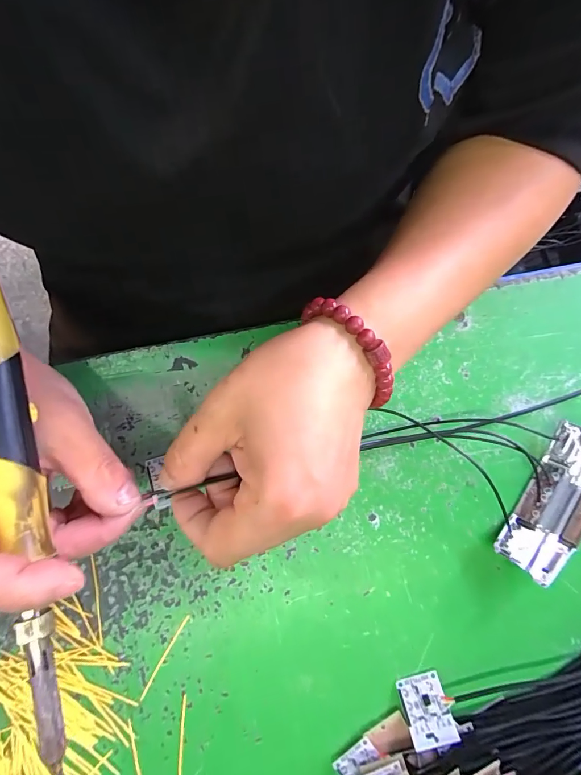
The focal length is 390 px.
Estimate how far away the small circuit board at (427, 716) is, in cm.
22.6
